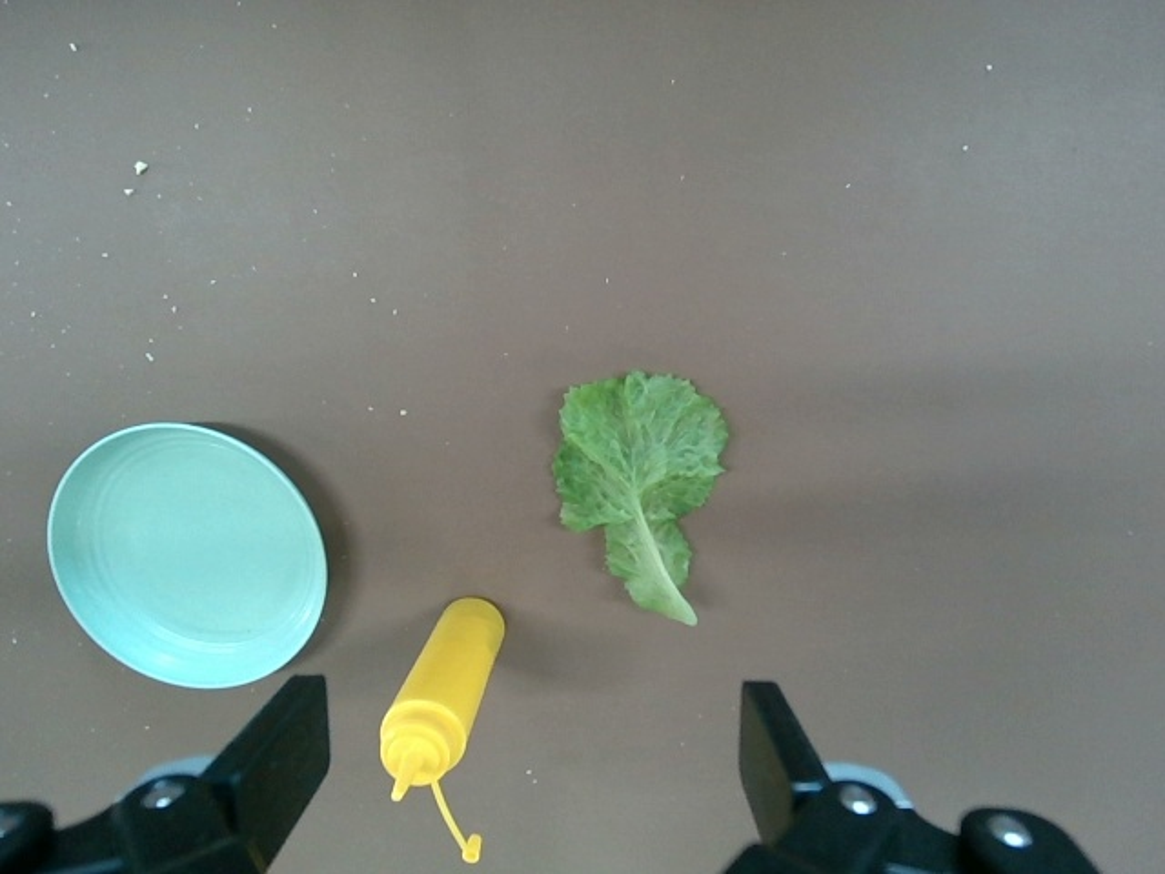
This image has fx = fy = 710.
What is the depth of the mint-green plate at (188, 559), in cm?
48.3
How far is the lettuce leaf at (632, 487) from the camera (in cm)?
48.0
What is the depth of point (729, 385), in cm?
46.4
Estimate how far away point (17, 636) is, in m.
0.539
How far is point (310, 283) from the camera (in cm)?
46.2
